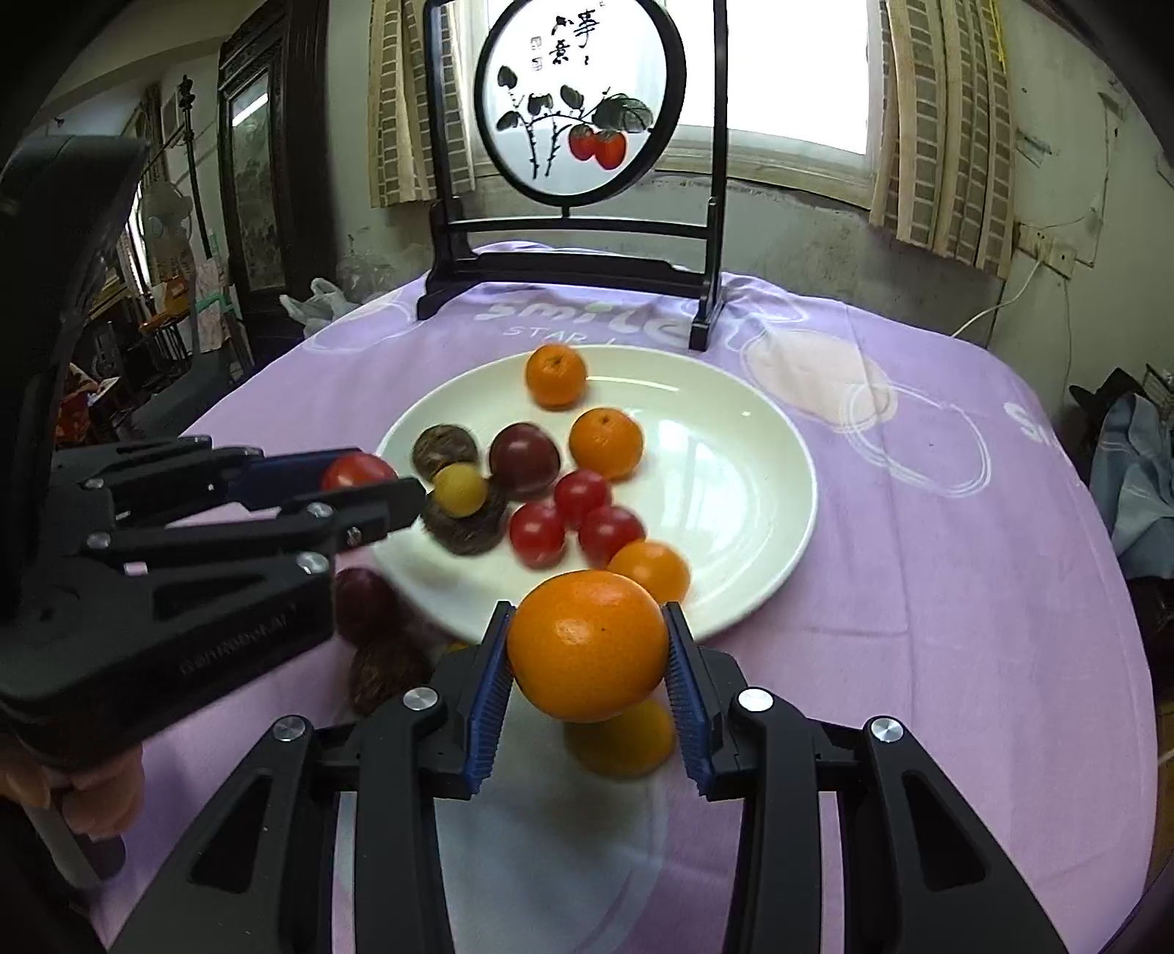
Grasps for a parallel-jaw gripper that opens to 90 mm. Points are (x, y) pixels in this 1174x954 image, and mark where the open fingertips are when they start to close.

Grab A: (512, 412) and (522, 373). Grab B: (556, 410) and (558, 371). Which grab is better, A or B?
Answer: B

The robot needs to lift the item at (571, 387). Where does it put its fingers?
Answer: [[517, 406], [595, 376]]

